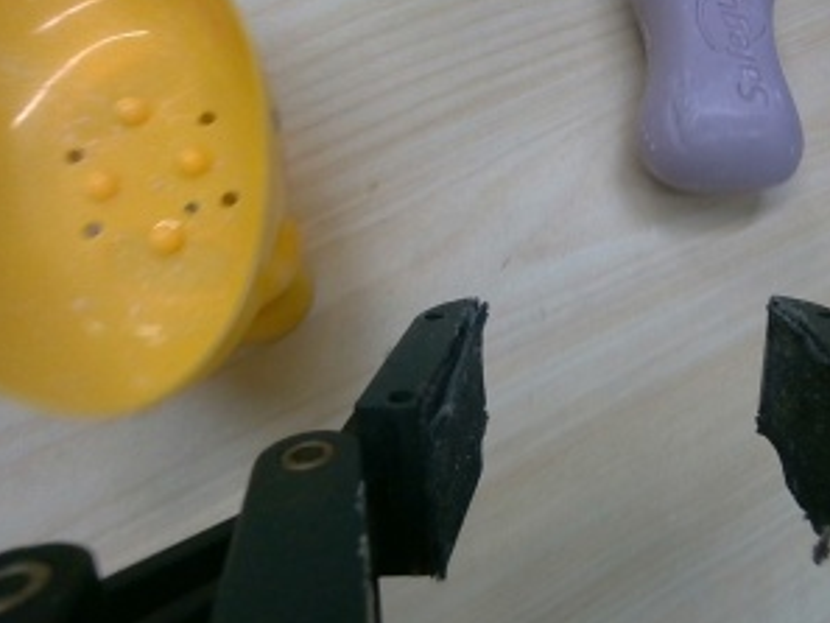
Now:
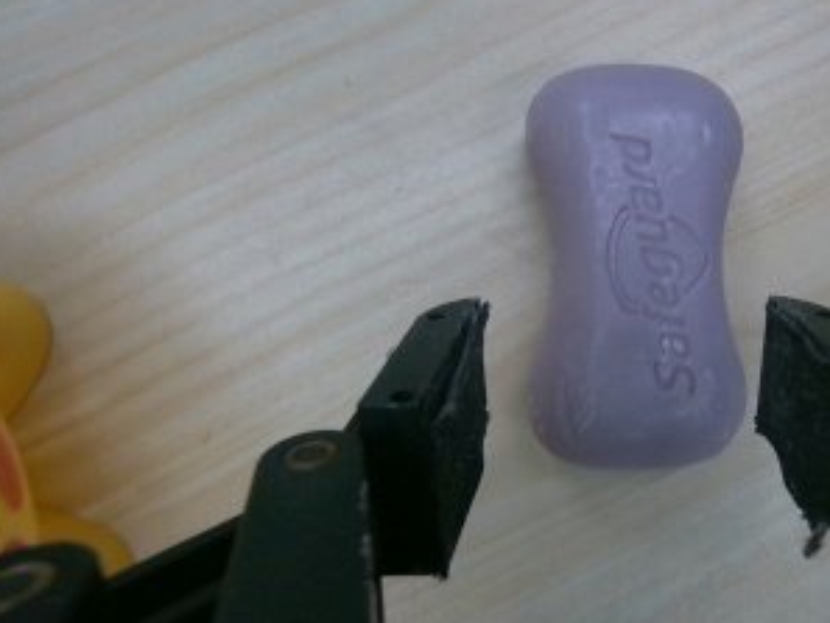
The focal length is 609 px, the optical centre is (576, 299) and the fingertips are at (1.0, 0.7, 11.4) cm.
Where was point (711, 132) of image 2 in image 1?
out of view
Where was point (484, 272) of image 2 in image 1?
[588, 77]
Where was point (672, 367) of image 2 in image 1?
[750, 86]
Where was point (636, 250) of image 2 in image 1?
[717, 12]
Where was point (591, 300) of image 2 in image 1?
[682, 50]
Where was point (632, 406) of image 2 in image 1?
[726, 109]
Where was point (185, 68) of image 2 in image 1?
out of view
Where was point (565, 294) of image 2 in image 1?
[662, 52]
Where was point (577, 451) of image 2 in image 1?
[682, 154]
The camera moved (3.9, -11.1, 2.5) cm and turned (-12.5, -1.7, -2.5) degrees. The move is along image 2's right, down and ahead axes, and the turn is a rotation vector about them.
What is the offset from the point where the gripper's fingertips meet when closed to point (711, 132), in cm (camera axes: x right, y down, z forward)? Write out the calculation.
Same point in image 1: out of view, so can't triangulate
Depth ~ 13.7 cm
Right of the camera = (x - centre x) * depth / focal length = (711 - 576) * 13.7 / 609 = 3.0 cm
Down from the camera = (y - centre y) * depth / focal length = (132 - 299) * 13.7 / 609 = -3.8 cm
From the fingertips = (right, down, depth) - fingertips = (3.0, -3.8, 13.7) - (1.0, 0.7, 11.4) = (2.0, -4.5, 2.3) cm
Between the fingers? no
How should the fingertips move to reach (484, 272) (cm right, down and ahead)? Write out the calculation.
Same point in image 1: (588, 77)
Lens distortion: small
Without the rotation = (588, 77) rotated by (12.5, 1.7, 2.5) degrees = (623, -89)
Parallax in y = -89 - 272 = -361 px
Pixels from centre = -89 - 299 = -388 px
Depth = (focal length * move down - pixels from centre * move ahead) / parallax = (609 * (-11.1) - (-388) * 2.5) / (-361) = (-6759.9 - (-970)) / (-361) = -5789.9 / (-361) = 16.0 cm
Right of the camera = (x - centre x) * depth / focal length = (484 - 576) * 16.0 / 609 = -2.4 cm
Down from the camera = (y - centre y) * depth / focal length = (272 - 299) * 16.0 / 609 = -0.7 cm
From the fingertips = (right, down, depth) - fingertips = (-2.4, -0.7, 16.0) - (1.0, 0.7, 11.4) = (-3.4, -1.4, 4.6) cm
Between the fingers? no
